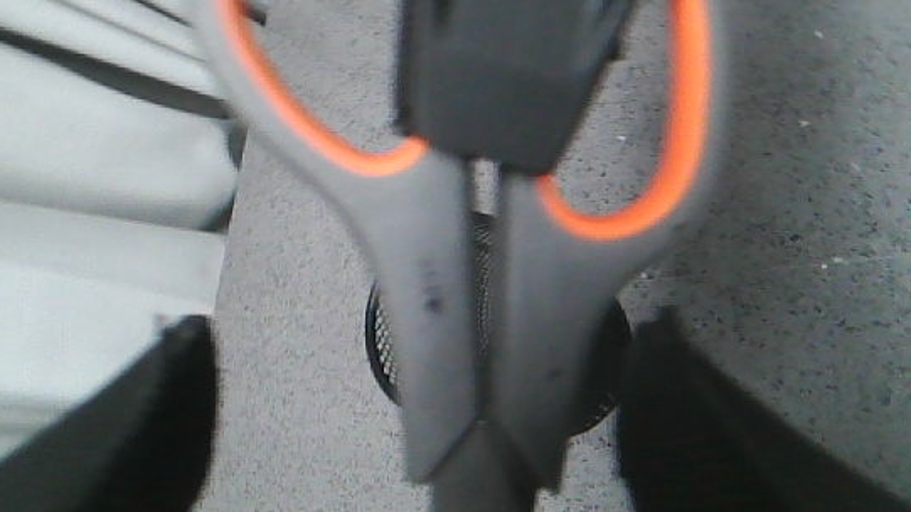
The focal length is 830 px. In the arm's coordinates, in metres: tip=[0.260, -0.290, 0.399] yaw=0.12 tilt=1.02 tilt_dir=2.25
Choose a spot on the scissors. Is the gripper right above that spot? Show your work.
Scissors: at (447, 277)
Where the gripper would land: (419, 377)
Offset right in the image ~ 0.014 m
Offset up in the image ~ 0.008 m
Image right, in the arm's axes = (cos(yaw), sin(yaw)) = (cos(0.12), sin(0.12)) = (0.993, 0.120)
Image up, in the arm's axes = (-sin(yaw), cos(yaw)) = (-0.120, 0.993)
Move = offset right * image right + offset up * image up = 0.014 * (0.993, 0.120) + 0.008 * (-0.120, 0.993) = (0.013, 0.010) m
Target = tip + move = (0.260, -0.290) + (0.013, 0.010) = (0.273, -0.280) m
Distance to move = sqrt(0.013**2 + 0.010**2) = 0.016 m
Lined up (within 0.02 m)? 0.016 < 0.02, so yes
